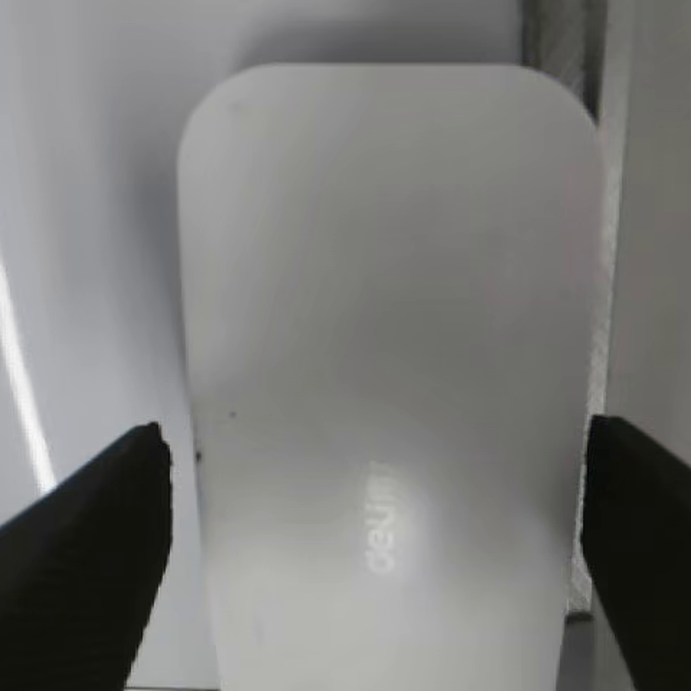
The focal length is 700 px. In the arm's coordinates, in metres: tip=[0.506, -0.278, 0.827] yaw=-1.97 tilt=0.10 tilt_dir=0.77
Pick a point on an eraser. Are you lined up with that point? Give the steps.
Eraser: pixel (386, 375)
Going straight down, the gripper lands at: (373, 467)
Offset right in the picture ≈ 0.002 m
Offset up in the picture ≈ 0.017 m
Picture right, in the arm's axes = (cos(yaw), sin(yaw)) = (cos(-1.97), sin(-1.97)) = (-0.389, -0.921)
Picture up, in the arm's axes = (-sin(yaw), cos(yaw)) = (0.921, -0.389)
Move = offset right × picture right + offset up × picture up = 0.002 × (-0.389, -0.921) + 0.017 × (0.921, -0.389) = (0.015, -0.008) m
Target = tip + move = (0.506, -0.278) + (0.015, -0.008) = (0.521, -0.286) m
Distance to move = √(0.015² + (-0.008)²) = 0.017 m
Lined up (within 0.02 m)? 0.017 < 0.02, so yes
